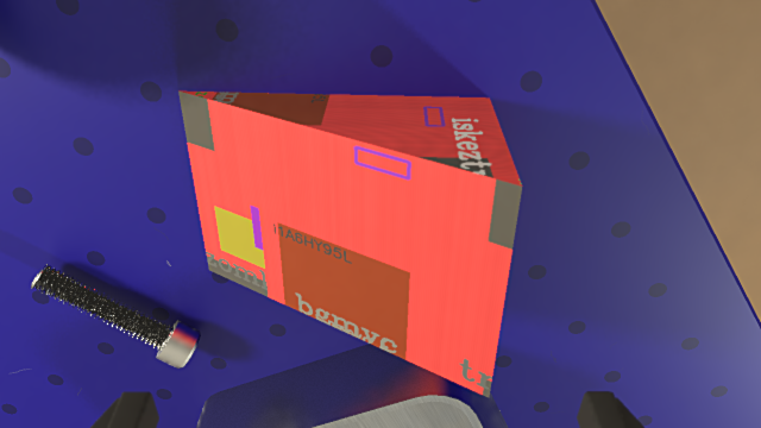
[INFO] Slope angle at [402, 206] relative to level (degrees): 30
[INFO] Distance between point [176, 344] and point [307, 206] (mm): 137
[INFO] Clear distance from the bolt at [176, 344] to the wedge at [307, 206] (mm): 40
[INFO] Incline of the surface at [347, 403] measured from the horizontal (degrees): 90
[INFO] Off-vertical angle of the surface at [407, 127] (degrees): 0
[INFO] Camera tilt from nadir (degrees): 31
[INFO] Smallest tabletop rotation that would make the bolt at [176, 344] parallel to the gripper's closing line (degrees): 35
